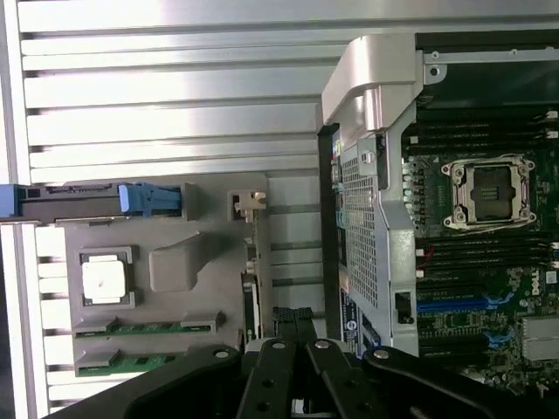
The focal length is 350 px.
Find the real distance, not the image one, between the surface at (118, 143) and the table at (165, 17). I need it in inches.
5.7 in
Find the real distance, not the image one, between the surface at (230, 258) and the surface at (353, 266). I need it in inches.
5.3 in
Find the real distance, not the image one, between the surface at (258, 129) and the surface at (85, 360). I need it in inches.
11.9 in
Find the real distance, not the image one, between the surface at (418, 105) and the surface at (341, 244). I need it in inches.
6.3 in
Depth reading at the surface at (418, 105) (inches)?
13.5 in
